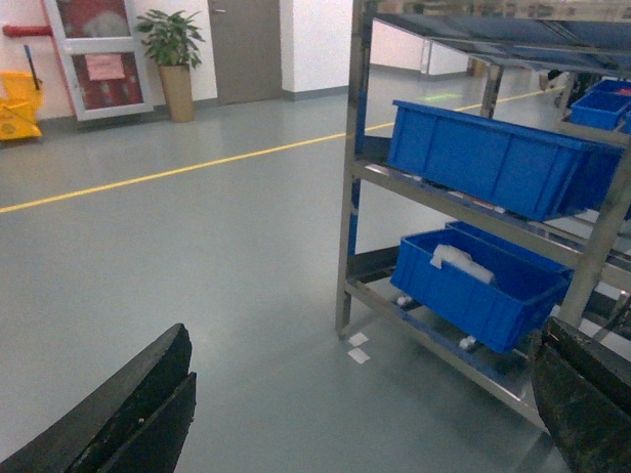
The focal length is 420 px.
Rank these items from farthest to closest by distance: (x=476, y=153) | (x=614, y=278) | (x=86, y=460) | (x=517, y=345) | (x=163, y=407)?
(x=517, y=345)
(x=476, y=153)
(x=614, y=278)
(x=163, y=407)
(x=86, y=460)

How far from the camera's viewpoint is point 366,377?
4.436ft

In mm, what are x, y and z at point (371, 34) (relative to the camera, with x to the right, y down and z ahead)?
(139, -503, 1032)

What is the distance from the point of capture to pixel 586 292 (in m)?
0.759

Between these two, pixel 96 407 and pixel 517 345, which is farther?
pixel 517 345

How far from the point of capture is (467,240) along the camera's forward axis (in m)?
1.383

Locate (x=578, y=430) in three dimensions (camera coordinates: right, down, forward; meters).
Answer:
(0.056, 0.041, 0.085)

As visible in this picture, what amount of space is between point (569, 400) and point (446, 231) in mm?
1358

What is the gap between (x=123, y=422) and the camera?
0.073 metres

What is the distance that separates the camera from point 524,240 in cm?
82.3

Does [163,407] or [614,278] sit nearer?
[163,407]

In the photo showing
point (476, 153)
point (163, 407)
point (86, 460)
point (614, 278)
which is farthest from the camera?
point (476, 153)

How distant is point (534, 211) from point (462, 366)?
452mm

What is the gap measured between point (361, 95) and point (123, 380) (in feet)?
3.602

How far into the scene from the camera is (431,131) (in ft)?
3.339

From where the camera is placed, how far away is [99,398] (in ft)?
0.246

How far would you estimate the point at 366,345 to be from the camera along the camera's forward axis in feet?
4.849

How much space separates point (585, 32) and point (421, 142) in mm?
402

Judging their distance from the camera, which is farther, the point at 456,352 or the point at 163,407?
the point at 456,352

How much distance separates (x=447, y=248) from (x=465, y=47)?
0.584 meters

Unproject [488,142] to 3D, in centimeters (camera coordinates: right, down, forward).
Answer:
(38.2, -20.8, 90.8)

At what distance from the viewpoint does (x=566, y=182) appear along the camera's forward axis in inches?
32.65

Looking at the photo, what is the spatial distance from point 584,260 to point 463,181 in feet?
1.046
